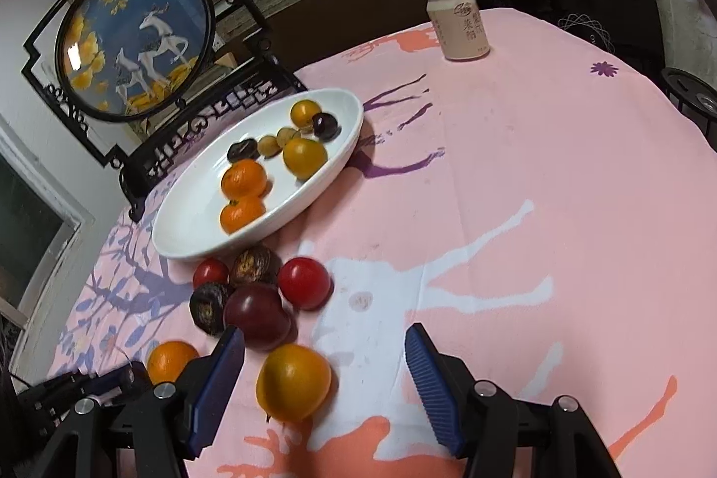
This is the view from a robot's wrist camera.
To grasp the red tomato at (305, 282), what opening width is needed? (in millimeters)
Approx. 31 mm

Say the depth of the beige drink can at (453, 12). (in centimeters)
Approx. 24.6 cm

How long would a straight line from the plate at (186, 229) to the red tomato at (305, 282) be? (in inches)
Approx. 8.1 in

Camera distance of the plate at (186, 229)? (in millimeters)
Approx. 312 mm

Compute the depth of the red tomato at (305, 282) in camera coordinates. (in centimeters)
Approx. 17.0 cm

